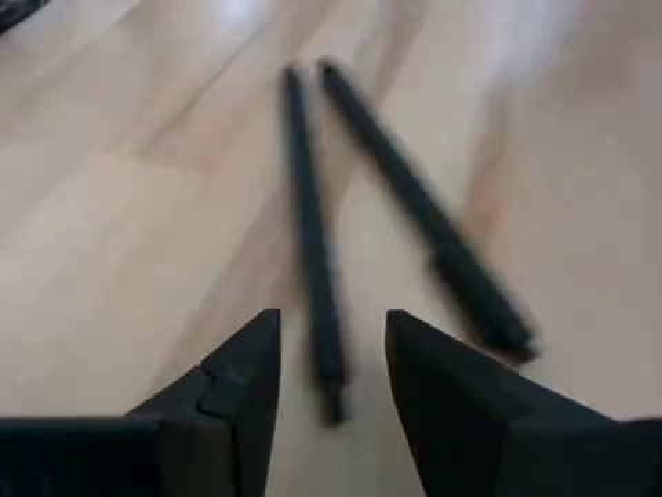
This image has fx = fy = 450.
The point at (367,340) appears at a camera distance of 12.1 cm.
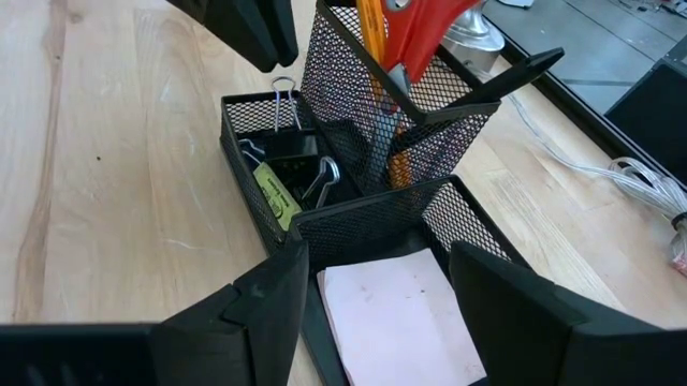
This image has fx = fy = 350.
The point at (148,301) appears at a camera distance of 16.3 cm.
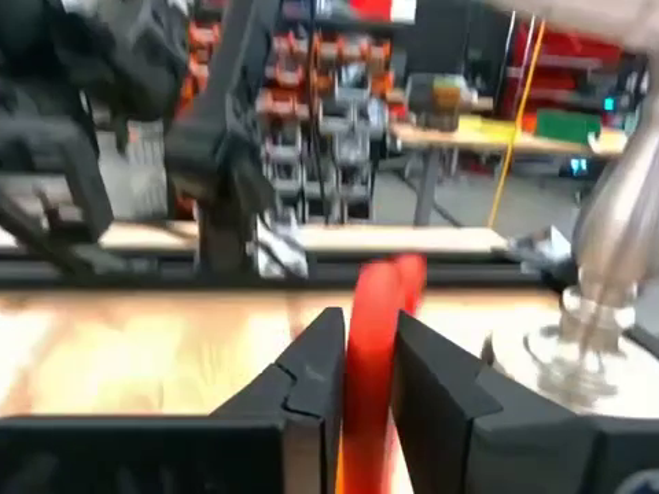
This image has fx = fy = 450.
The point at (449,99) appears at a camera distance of 237.7 cm.
